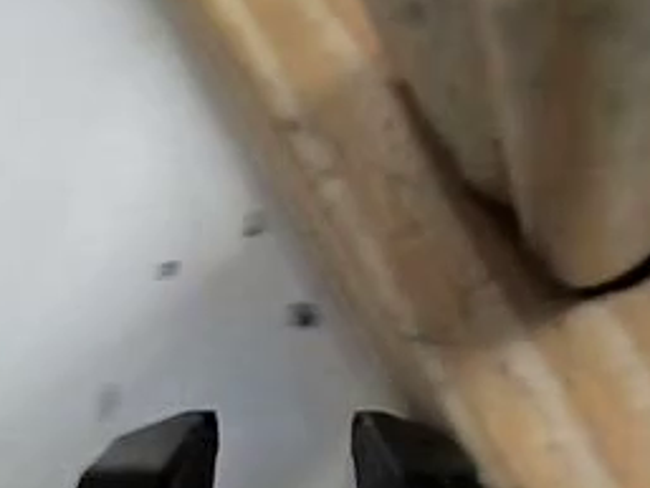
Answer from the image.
farther-by point column 335, row 244 vs point column 519, row 383	2.1cm
point-to-point distance point column 6, row 312–point column 39, row 299	0.6cm
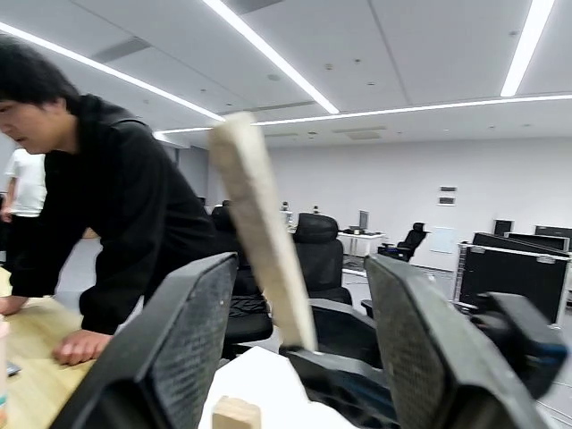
farther-by point column 155, row 189 vs point column 96, row 355	10.9cm
point-to-point distance point column 15, row 289–point column 155, row 189	53.8cm
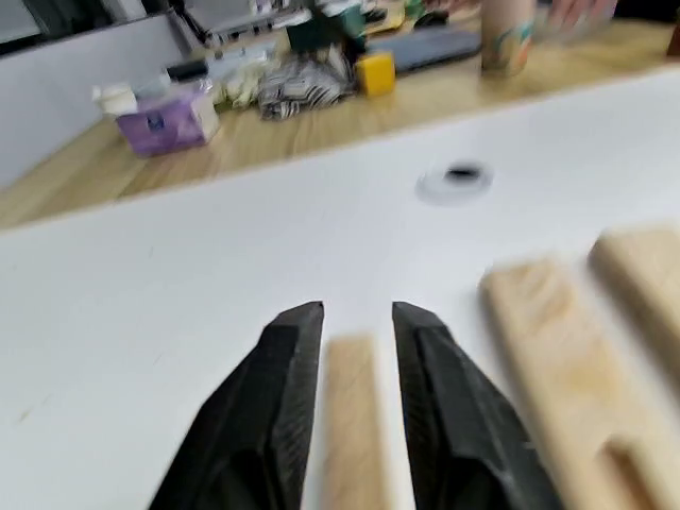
farther-by point column 387, row 90 vs point column 643, row 306	36.8cm
point-to-point distance point column 643, row 306–point column 445, row 201	15.1cm
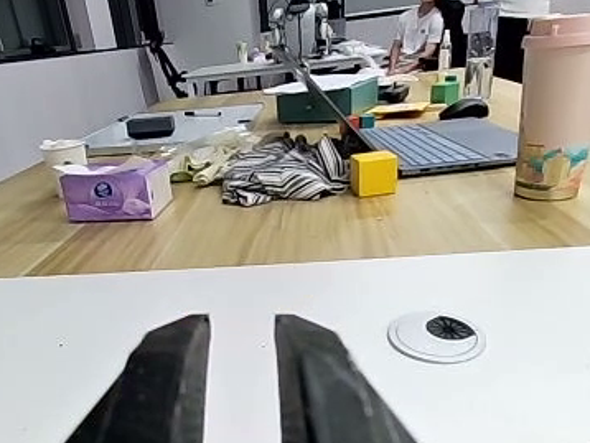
farther-by point column 187, row 186 vs point column 473, row 414	47.0cm
point-to-point distance point column 539, row 440–point column 107, row 175	52.6cm
